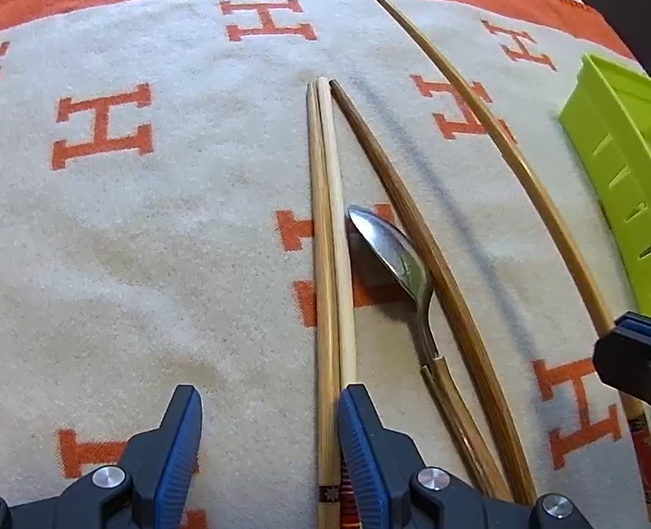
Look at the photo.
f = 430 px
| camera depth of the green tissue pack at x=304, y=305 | can't see any green tissue pack |
| d(point x=45, y=390, the darker brown chopstick at x=411, y=231) | 14.5 centimetres |
| 3D distance between point x=546, y=1 and point x=523, y=326 | 33.5 centimetres |
| direct distance point x=211, y=105–point x=228, y=205 | 5.4 centimetres |
